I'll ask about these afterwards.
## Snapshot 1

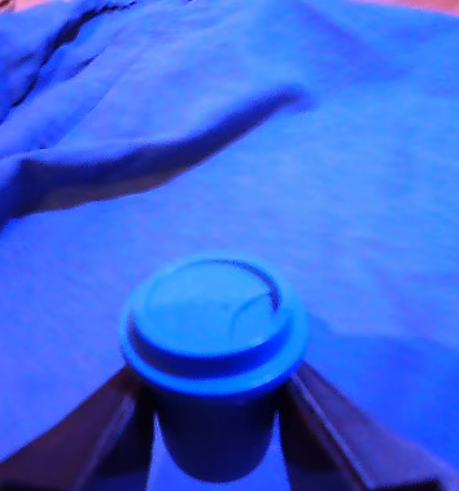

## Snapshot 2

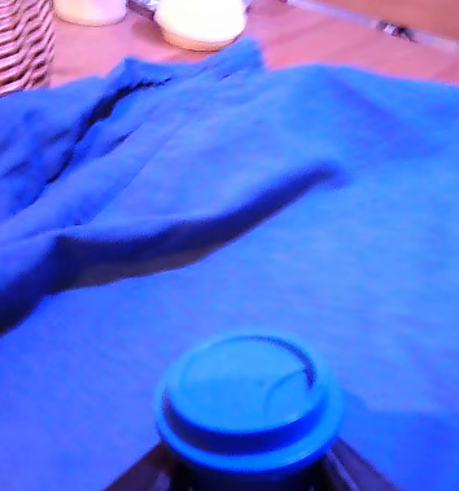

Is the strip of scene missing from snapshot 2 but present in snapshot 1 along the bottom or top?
Bottom
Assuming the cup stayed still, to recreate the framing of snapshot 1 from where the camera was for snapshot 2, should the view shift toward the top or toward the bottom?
Toward the bottom
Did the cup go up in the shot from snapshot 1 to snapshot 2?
No
